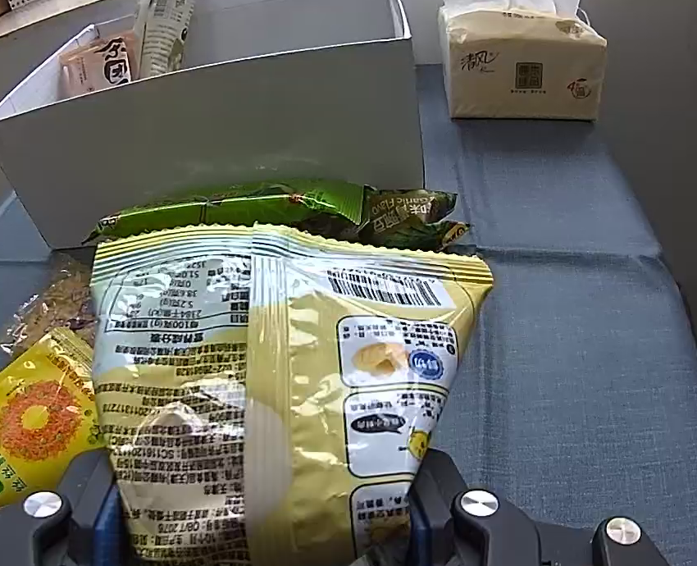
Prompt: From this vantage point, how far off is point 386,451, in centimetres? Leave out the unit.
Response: 8.3

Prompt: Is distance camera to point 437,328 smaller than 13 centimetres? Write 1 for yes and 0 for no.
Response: 1

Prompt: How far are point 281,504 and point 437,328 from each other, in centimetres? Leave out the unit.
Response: 4.9

